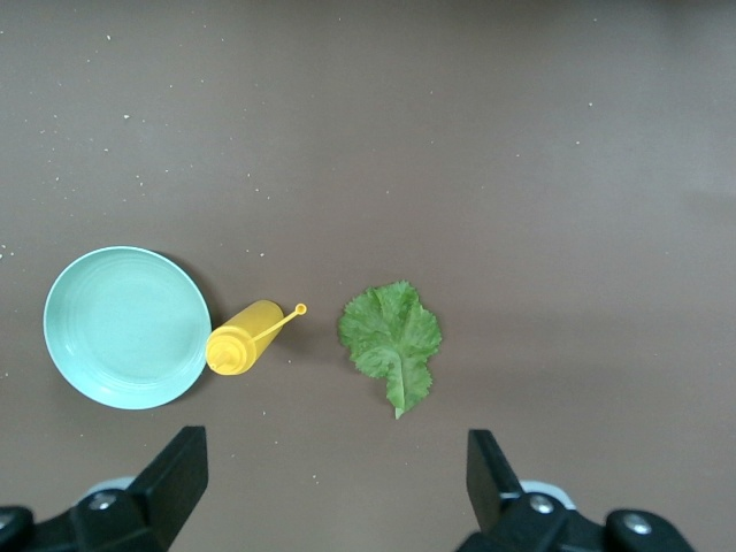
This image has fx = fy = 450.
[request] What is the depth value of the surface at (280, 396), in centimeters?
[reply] 56.3cm
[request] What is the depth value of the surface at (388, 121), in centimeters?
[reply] 51.9cm
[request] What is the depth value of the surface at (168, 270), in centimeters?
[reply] 52.7cm
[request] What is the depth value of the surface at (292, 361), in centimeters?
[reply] 55.7cm
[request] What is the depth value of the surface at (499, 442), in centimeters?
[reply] 57.4cm
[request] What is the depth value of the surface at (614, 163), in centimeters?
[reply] 52.8cm
